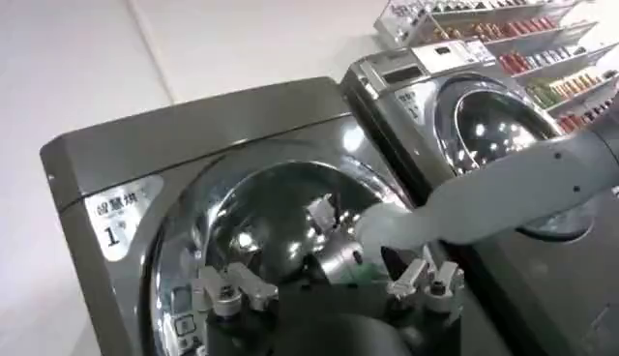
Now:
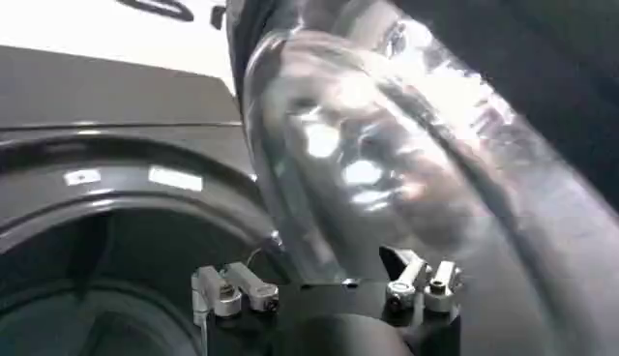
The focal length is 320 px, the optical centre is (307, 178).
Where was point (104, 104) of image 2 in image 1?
[252, 124]
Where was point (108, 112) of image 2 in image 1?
[255, 129]
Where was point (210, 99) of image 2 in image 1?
[318, 99]
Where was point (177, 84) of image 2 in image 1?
[294, 93]
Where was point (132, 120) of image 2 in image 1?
[270, 131]
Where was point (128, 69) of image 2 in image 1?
[261, 91]
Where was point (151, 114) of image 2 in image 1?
[280, 124]
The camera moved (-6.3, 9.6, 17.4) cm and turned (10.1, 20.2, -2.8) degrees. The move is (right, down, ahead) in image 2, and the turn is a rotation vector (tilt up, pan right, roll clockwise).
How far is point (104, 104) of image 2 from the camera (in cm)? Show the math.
In image 1: (252, 124)
Lens distortion: small
With the camera's turn undone = (252, 124) rotated by (-10.1, -20.2, 2.8) degrees = (126, 172)
Shift in y = 172 - 104 = 68 px
Pixels from centre = 172 - 178 = -6 px
Depth = (focal length * move down - pixels from centre * move ahead) / shift = (320 * 9.6 - (-6) * 17.4) / 68 = (3072 - (-104.4)) / 68 = 3176.4 / 68 = 46.7 cm
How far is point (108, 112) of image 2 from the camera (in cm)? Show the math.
In image 1: (255, 129)
Lens distortion: small
With the camera's turn undone = (255, 129) rotated by (-10.1, -20.2, 2.8) degrees = (129, 178)
Shift in y = 178 - 112 = 66 px
Pixels from centre = 178 - 178 = 0 px
Depth = (focal length * move down - pixels from centre * move ahead) / shift = (320 * 9.6 - 0 * 17.4) / 66 = (3072 - 0) / 66 = 3072 / 66 = 46.5 cm
